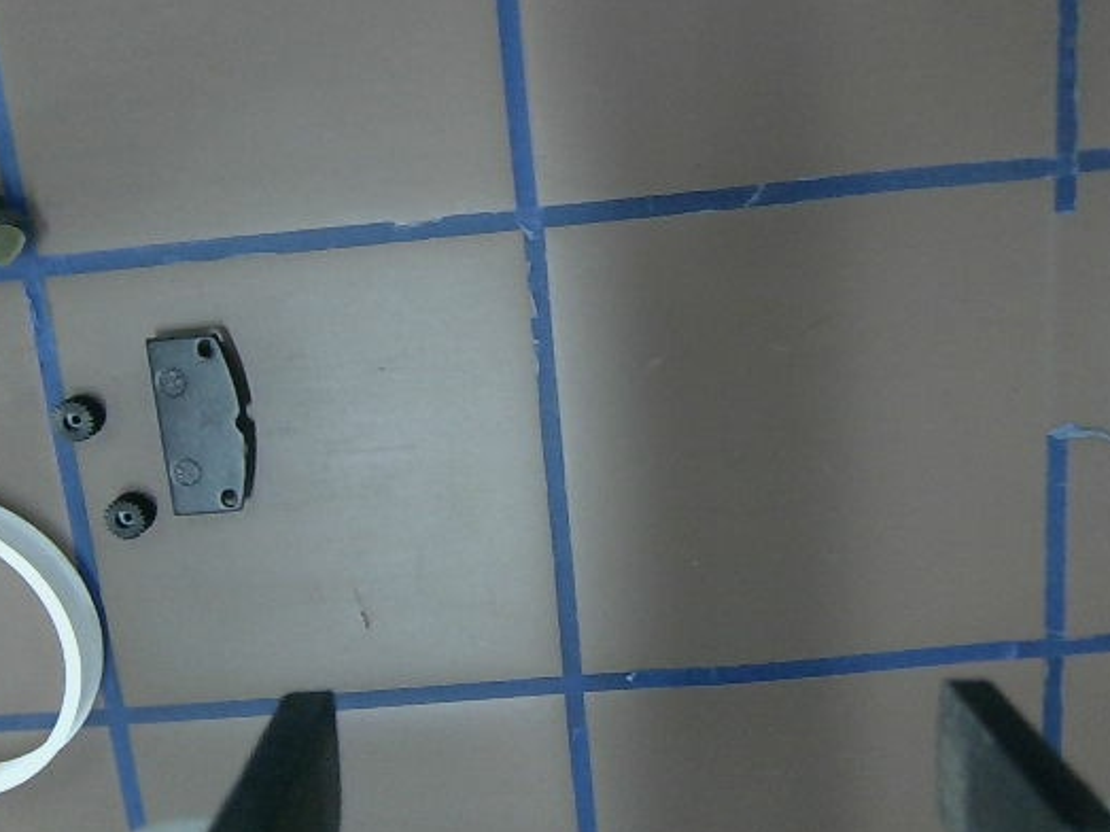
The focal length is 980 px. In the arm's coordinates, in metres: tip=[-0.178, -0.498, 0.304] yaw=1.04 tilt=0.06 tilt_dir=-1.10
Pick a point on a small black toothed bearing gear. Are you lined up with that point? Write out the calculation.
Small black toothed bearing gear: pixel (130, 514)
Going straight down, the gripper lands at: (604, 368)
Gap right in the image ≈ -0.235 m
Gap up in the image ≈ -0.070 m
Image right, in the arm's axes = (cos(yaw), sin(yaw)) = (cos(1.04), sin(1.04)) = (0.506, 0.862)
Image up, in the arm's axes = (-sin(yaw), cos(yaw)) = (-0.862, 0.506)
Move = gap right × image right + gap up × image up = -0.235 × (0.506, 0.862) + (-0.070) × (-0.862, 0.506) = (-0.059, -0.238) m
New position = tip + move = (-0.178, -0.498) + (-0.059, -0.238) = (-0.237, -0.736) m
Distance to move = √((-0.059)² + (-0.238)²) = 0.245 m
Lined up (within 0.02 m)? 0.245 ≥ 0.02, so no
